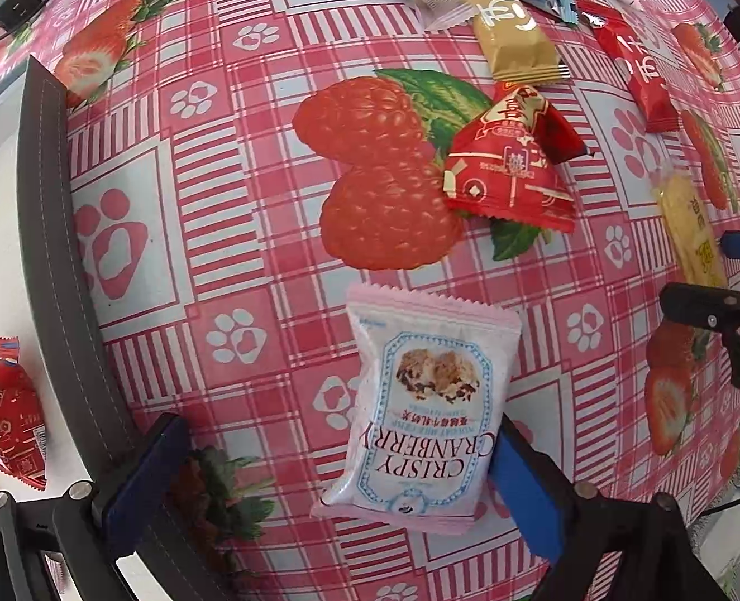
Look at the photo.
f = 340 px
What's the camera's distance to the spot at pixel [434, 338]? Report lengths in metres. 0.094 m.
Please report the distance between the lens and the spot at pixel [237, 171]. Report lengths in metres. 0.101 m.
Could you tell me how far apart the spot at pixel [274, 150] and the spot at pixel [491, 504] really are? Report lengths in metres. 0.146 m.
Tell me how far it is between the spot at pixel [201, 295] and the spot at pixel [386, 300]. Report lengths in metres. 0.057 m.
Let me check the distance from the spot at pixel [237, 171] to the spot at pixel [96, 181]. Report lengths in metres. 0.060 m.
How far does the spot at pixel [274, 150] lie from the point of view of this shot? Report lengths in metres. 0.102 m.
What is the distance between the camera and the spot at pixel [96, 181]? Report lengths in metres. 0.095 m.
